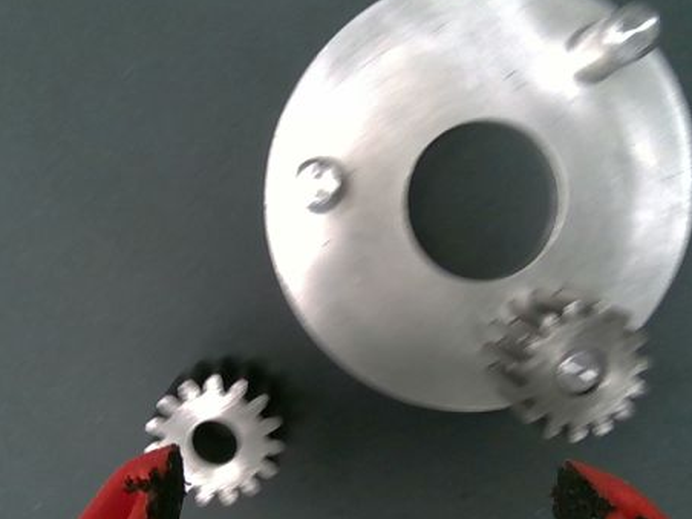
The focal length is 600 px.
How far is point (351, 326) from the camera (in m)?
0.190
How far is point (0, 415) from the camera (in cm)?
19.8
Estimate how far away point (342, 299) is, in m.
0.188
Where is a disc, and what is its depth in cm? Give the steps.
Location: (343, 280)
Endpoints: (288, 296), (668, 66)
Apparent size = sqrt((668 - 288)^2 + (296 - 66)^2) = 444 px
True size ≈ 13.5 cm
Distance from the camera = focal length * true size / apparent size = 600 * 13.5 / 444 = 18.2 cm
